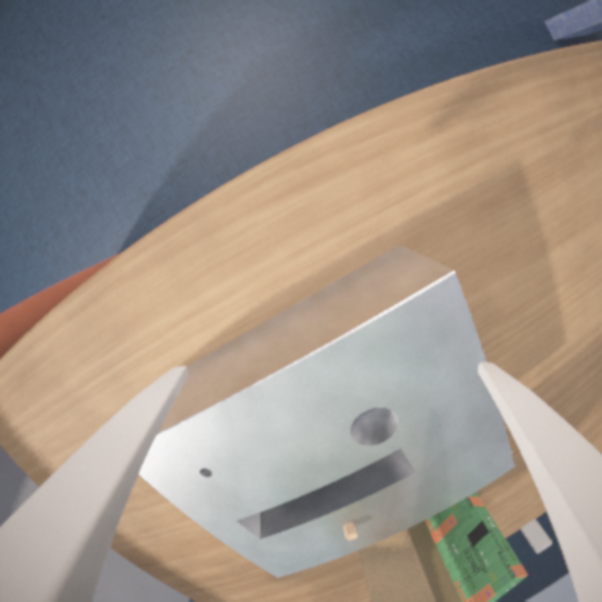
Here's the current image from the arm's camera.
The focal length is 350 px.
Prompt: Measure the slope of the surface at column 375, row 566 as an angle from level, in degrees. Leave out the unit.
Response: 90

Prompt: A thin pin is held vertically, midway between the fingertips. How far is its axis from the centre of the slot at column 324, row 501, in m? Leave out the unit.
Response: 0.115

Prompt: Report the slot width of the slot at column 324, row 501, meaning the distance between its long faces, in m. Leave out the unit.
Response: 0.026

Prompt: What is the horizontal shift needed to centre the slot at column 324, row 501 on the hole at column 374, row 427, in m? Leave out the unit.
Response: 0.062

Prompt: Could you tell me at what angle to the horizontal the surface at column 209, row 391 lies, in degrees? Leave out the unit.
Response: 90

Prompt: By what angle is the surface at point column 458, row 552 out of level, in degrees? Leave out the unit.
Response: 90

